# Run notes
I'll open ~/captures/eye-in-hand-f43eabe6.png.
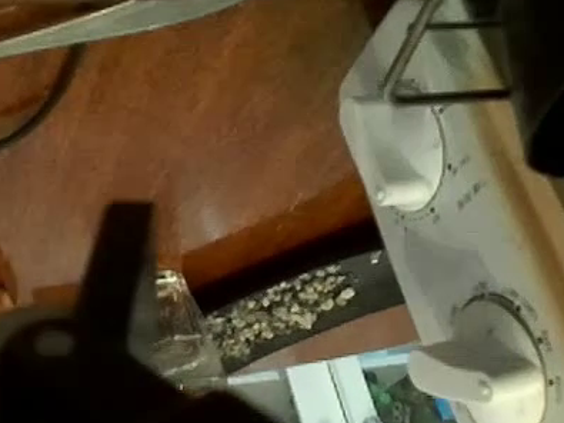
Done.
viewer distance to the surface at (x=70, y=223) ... 45.6 cm
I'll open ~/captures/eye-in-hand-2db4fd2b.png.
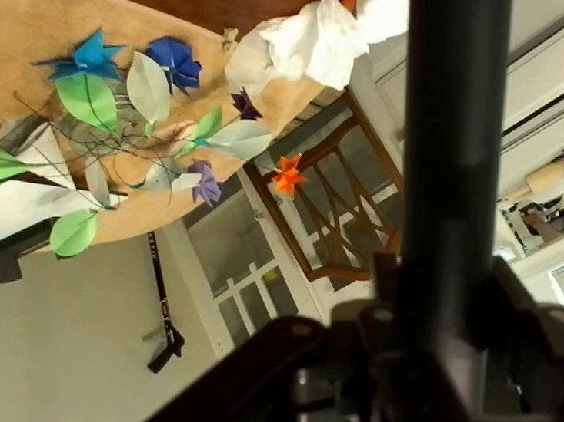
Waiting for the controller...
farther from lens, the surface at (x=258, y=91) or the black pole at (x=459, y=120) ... The surface at (x=258, y=91)
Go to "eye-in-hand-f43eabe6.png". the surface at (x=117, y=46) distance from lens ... 35.4 cm
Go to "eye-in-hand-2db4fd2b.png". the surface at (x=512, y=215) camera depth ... 199.4 cm
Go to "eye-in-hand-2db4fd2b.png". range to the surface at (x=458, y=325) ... 13.8 cm
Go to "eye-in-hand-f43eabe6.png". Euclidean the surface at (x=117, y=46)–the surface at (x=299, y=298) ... 24.1 cm
